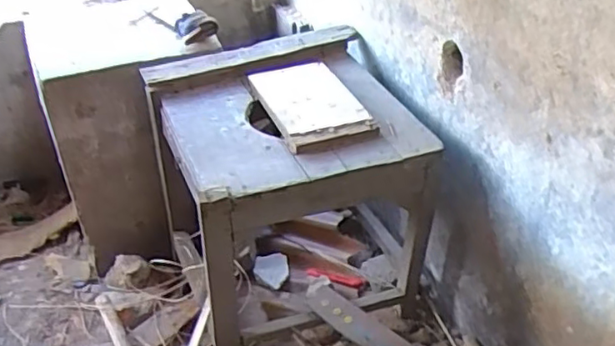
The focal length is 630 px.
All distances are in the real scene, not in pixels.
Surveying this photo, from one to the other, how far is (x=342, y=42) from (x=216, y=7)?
41.0cm

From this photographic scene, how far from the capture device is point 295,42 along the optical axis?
1312mm

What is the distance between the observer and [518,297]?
106.3 centimetres

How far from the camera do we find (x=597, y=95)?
797mm

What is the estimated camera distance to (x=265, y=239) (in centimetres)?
146.7

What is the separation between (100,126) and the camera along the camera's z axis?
1270mm

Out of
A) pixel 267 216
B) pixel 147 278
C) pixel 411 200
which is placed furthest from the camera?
pixel 147 278

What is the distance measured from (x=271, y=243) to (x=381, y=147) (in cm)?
50.2

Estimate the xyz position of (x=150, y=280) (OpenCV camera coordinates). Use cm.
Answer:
(-33.5, 22.9, 134.5)

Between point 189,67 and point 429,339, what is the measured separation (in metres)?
0.714

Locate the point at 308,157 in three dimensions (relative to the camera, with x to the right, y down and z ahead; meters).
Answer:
(0.002, -0.024, 1.031)

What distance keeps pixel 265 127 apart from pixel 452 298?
514mm

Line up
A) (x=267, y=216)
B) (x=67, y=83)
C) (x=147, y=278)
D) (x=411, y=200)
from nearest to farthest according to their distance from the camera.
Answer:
(x=267, y=216) → (x=411, y=200) → (x=67, y=83) → (x=147, y=278)

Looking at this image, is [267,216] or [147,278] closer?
[267,216]

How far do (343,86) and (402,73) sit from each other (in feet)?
0.409

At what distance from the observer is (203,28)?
4.205 feet

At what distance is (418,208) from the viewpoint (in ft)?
3.665

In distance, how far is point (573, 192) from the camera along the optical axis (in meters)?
0.884

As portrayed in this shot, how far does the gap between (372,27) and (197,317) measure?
67.4 cm

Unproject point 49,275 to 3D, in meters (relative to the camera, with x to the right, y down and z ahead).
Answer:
(-0.563, 0.224, 1.376)

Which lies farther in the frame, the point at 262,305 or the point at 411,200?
the point at 262,305

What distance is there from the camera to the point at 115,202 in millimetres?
1349

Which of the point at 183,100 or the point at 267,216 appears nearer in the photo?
the point at 267,216
